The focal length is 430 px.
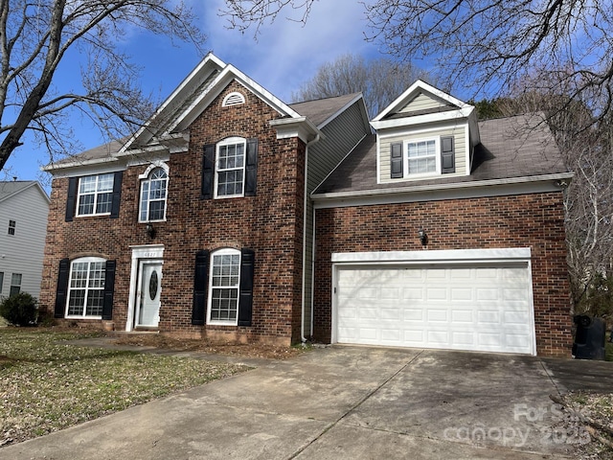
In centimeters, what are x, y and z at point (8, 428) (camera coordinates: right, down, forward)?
(-315, 210, 455)

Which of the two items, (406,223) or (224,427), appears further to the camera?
(406,223)

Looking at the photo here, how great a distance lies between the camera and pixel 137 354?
9.31 meters

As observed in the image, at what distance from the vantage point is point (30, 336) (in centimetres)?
1178

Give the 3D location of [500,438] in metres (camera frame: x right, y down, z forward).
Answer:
(1.95, 2.09, 4.32)

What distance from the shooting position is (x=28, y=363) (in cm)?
788

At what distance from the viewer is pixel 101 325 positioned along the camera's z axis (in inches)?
552

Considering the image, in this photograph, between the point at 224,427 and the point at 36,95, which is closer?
the point at 224,427

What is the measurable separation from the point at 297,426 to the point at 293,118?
326 inches

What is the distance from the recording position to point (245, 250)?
1138 cm

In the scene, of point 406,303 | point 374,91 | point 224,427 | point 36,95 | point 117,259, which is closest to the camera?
point 224,427

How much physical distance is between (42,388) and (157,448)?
10.3ft

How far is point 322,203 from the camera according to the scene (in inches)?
476

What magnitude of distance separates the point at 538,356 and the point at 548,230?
9.07ft

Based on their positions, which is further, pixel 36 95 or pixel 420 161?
pixel 420 161

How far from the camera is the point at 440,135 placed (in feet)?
37.8

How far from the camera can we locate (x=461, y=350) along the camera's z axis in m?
10.1

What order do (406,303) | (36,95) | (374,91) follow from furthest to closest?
(374,91), (406,303), (36,95)

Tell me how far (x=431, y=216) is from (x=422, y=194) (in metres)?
0.60

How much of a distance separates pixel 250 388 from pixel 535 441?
12.5 feet

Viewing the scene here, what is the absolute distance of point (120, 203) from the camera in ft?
47.8

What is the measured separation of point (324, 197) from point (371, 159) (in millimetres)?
2897

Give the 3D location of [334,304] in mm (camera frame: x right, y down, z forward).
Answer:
(759, 1995, 11586)
